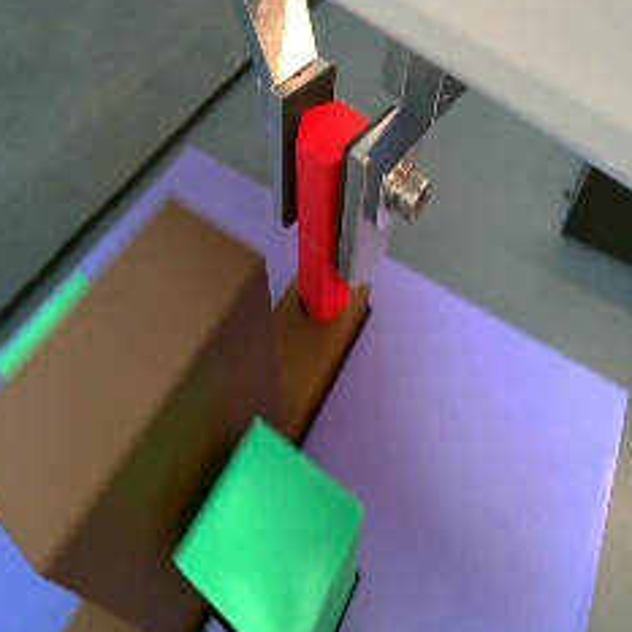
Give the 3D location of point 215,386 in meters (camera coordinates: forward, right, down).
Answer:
(0.090, -0.022, 0.011)

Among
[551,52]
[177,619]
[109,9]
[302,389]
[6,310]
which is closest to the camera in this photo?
[551,52]

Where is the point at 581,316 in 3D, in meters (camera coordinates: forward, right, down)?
(0.245, 0.151, 0.000)

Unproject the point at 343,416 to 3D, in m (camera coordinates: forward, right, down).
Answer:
(0.162, 0.010, 0.029)

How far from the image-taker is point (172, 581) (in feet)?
0.330

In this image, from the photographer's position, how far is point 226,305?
87mm

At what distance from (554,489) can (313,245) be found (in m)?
0.104

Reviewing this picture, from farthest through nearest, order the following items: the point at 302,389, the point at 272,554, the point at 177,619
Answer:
the point at 302,389, the point at 177,619, the point at 272,554

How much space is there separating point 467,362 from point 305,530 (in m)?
0.105

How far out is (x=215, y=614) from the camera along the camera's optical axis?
0.126 m

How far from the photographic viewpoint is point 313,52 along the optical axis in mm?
135

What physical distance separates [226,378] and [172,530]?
28 mm

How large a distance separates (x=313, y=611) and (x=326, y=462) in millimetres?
70

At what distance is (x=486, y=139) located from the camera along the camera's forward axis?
32.0 cm

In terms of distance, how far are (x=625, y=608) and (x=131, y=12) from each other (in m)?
0.391

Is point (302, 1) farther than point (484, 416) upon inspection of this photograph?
No

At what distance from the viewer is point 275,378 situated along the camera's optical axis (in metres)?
0.117

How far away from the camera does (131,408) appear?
7.7 cm

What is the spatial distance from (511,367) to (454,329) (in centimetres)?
2.4

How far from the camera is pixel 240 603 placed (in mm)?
84

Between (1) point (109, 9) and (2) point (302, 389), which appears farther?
(1) point (109, 9)

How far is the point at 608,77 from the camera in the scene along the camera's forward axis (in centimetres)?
5.6

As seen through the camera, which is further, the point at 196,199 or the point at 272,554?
the point at 196,199
